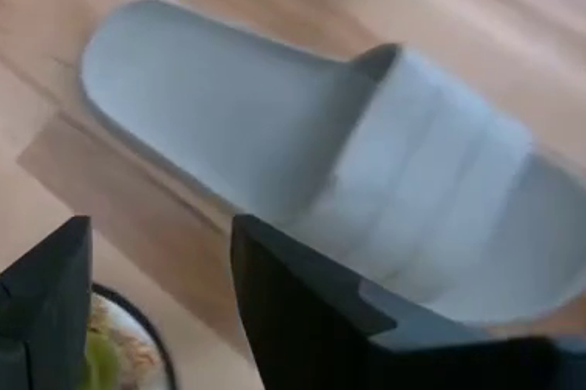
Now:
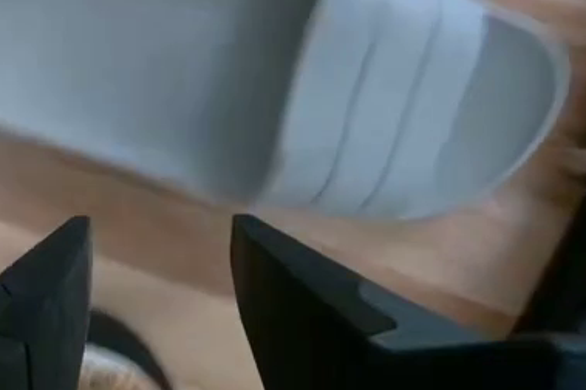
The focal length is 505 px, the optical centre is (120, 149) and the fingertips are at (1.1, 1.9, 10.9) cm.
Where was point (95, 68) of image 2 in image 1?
[193, 102]
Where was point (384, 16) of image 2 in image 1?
[440, 102]
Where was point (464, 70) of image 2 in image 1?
[506, 173]
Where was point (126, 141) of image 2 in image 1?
[199, 158]
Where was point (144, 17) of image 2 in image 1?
[244, 81]
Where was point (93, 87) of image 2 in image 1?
[187, 114]
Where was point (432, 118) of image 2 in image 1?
[471, 208]
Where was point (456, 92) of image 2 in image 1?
[497, 191]
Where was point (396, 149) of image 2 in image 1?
[434, 225]
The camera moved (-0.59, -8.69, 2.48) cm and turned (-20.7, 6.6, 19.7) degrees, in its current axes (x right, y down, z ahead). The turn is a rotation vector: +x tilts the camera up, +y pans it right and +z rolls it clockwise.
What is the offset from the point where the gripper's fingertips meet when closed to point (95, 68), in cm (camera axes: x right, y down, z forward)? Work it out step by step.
Same point in image 1: (193, 102)
Lens distortion: small
With the camera's turn undone = (193, 102) rotated by (20.7, -6.6, -19.7) degrees = (84, -108)
Disparity in y = -108 - 68 = -176 px
Pixels from centre = -108 - 149 = -257 px
Depth = (focal length * move down - pixels from centre * move ahead) / disparity = (505 * (-8.69) - (-257) * 2.48) / (-176) = (-4388.45 - (-637.36)) / (-176) = -3751.09 / (-176) = 21.3 cm
Right of the camera = (x - centre x) * depth / focal length = (95 - 120) * 21.3 / 505 = -1.1 cm
Down from the camera = (y - centre y) * depth / focal length = (68 - 149) * 21.3 / 505 = -3.4 cm
From the fingertips = (right, down, depth) - fingertips = (-1.1, -3.4, 21.3) - (1.1, 1.9, 10.9) = (-2.2, -5.3, 10.4) cm
Would the fingertips close on that exact spot? no
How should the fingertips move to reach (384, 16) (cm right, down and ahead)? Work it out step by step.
Same point in image 1: (440, 102)
Lens distortion: small
With the camera's turn undone = (440, 102) rotated by (20.7, -6.6, -19.7) degrees = (334, -194)
Disparity in y = -194 - 16 = -210 px
Pixels from centre = -194 - 149 = -343 px
Depth = (focal length * move down - pixels from centre * move ahead) / disparity = (505 * (-8.69) - (-343) * 2.48) / (-210) = (-4388.45 - (-850.64)) / (-210) = -3537.81 / (-210) = 16.8 cm
Right of the camera = (x - centre x) * depth / focal length = (384 - 120) * 16.8 / 505 = 8.8 cm
Down from the camera = (y - centre y) * depth / focal length = (16 - 149) * 16.8 / 505 = -4.4 cm
From the fingertips = (right, down, depth) - fingertips = (8.8, -4.4, 16.8) - (1.1, 1.9, 10.9) = (7.7, -6.3, 5.9) cm
Would the fingertips close on that exact spot? no
